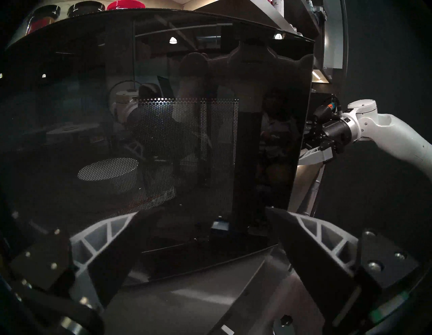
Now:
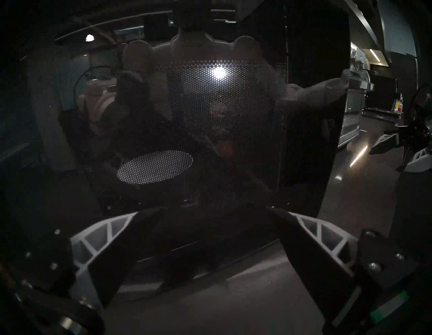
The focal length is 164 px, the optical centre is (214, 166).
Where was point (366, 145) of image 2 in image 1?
hidden
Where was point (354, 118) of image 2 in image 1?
hidden
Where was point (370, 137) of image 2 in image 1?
hidden
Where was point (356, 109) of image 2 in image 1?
hidden
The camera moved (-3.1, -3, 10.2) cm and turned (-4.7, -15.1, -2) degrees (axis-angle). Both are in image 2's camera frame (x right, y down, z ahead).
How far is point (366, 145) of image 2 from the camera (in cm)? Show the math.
In image 1: hidden, so can't triangulate
Depth ~ 57.2 cm
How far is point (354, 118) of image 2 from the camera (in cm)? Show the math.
In image 1: hidden, so can't triangulate
Depth ~ 48.0 cm
